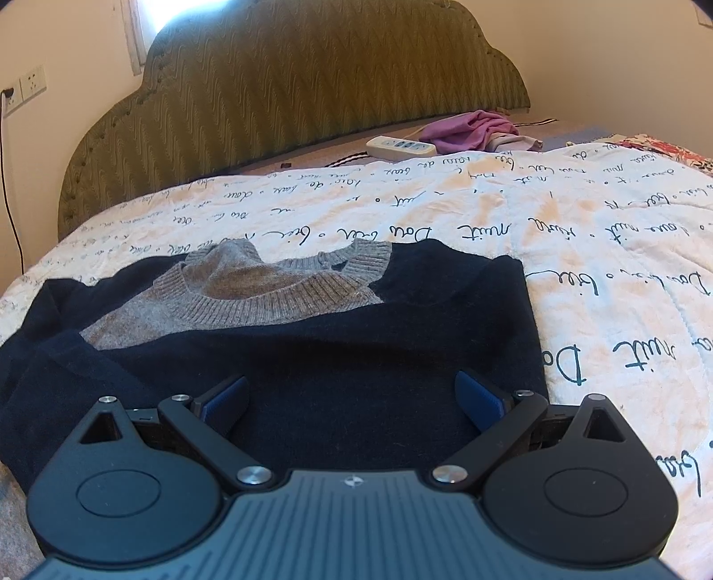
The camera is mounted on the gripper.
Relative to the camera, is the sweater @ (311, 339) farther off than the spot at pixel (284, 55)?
No.

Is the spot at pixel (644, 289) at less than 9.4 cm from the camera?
No.

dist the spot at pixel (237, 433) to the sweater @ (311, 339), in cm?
5.8 cm.

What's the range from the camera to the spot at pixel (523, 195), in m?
0.268 m.

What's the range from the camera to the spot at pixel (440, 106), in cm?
114.9 cm.

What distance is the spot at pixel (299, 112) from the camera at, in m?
0.881 m.

